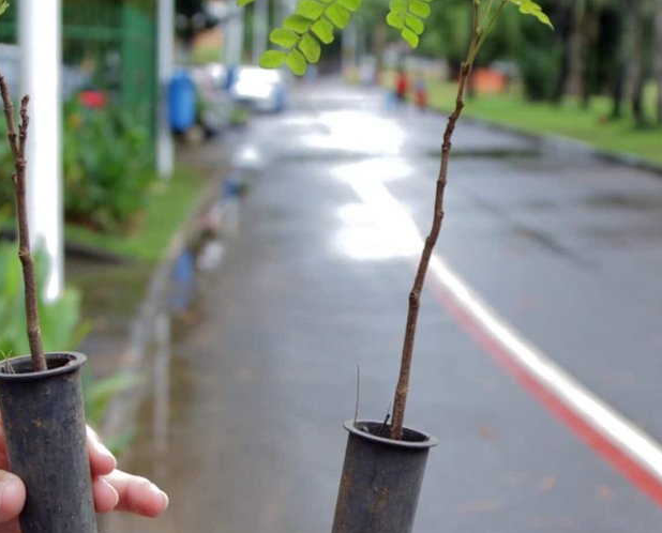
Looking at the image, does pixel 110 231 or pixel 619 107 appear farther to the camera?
pixel 619 107

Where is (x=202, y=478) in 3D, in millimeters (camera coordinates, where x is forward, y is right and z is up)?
(5615, -527, -876)

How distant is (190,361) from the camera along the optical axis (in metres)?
7.87

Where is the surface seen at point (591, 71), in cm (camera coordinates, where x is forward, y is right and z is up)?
(4987, 937, 704)

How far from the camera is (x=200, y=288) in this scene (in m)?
10.5

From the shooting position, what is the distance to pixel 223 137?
103ft

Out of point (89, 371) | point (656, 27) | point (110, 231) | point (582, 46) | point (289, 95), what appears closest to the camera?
point (89, 371)

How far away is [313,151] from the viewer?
26802 millimetres

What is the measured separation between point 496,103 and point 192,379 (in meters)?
44.9

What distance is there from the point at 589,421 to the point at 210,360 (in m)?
2.31

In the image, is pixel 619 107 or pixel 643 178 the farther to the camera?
pixel 619 107

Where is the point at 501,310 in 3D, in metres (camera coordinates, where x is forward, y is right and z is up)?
(9.70, 1.20, -0.31)

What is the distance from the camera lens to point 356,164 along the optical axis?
23236 mm

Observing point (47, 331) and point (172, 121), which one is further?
point (172, 121)

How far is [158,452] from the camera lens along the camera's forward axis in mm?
5964

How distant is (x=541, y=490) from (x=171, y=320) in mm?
4057

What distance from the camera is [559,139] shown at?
29539mm

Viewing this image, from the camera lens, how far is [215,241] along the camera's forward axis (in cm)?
1335

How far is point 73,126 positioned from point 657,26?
18.6 m

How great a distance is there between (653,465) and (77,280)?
5565mm

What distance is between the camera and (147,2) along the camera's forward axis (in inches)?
885

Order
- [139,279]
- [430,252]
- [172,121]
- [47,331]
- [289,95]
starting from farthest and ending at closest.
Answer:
[289,95]
[172,121]
[139,279]
[47,331]
[430,252]

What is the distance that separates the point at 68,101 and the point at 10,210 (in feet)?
15.6
